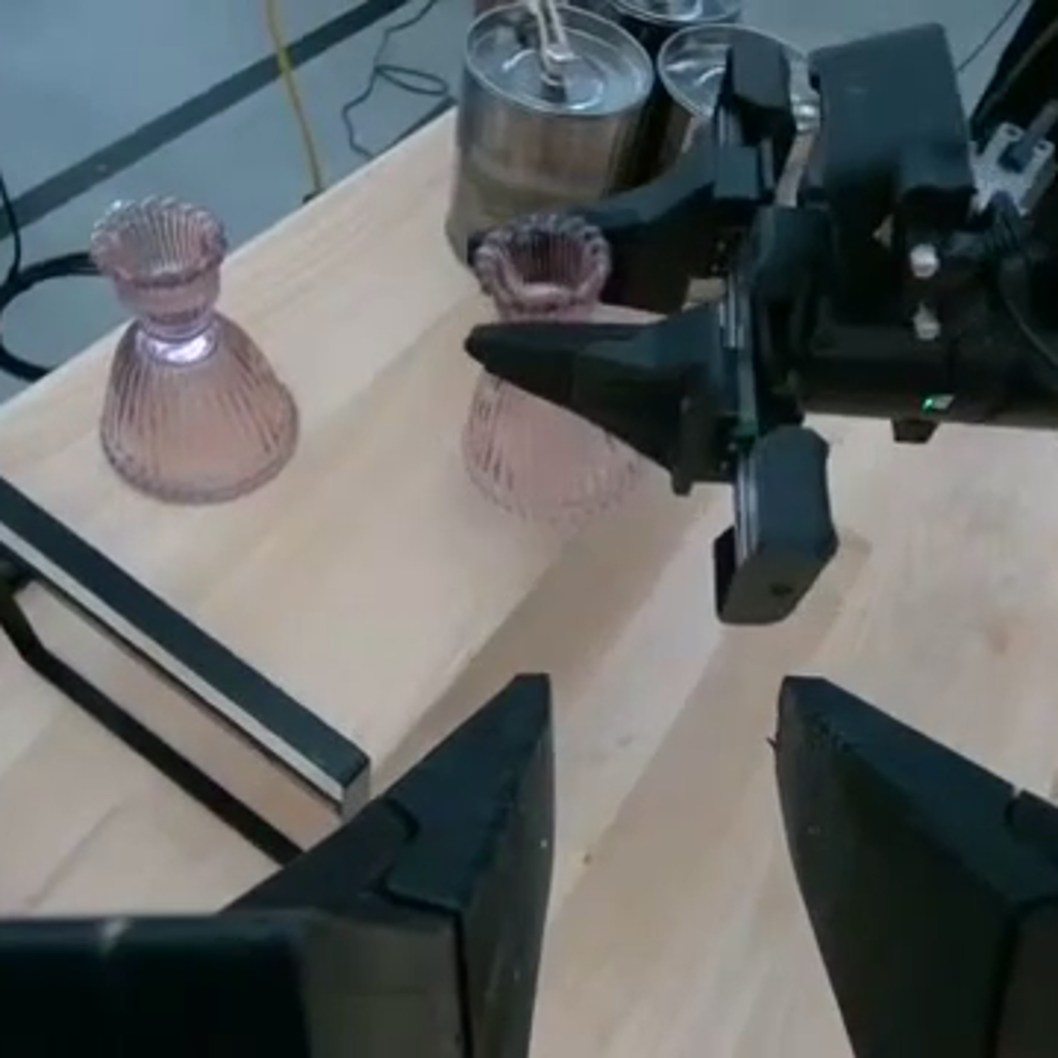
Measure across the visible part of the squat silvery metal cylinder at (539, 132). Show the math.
Real size ≈ 6.7 cm
Edges: (460, 125), (629, 141)
Size in pixels = √((629 − 460)² + (141 − 125)²) = 170 px
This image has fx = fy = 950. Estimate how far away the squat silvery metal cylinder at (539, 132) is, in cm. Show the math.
Depth = focal length × real size ÷ size in pixels = 950 × 6.7 ÷ 170 = 37.4 cm
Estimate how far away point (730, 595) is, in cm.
24.8
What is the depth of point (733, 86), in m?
0.288
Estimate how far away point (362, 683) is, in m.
0.313
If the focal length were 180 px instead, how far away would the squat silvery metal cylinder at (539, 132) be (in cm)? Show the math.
Depth = focal length × real size ÷ size in pixels = 180 × 6.7 ÷ 170 = 7.1 cm
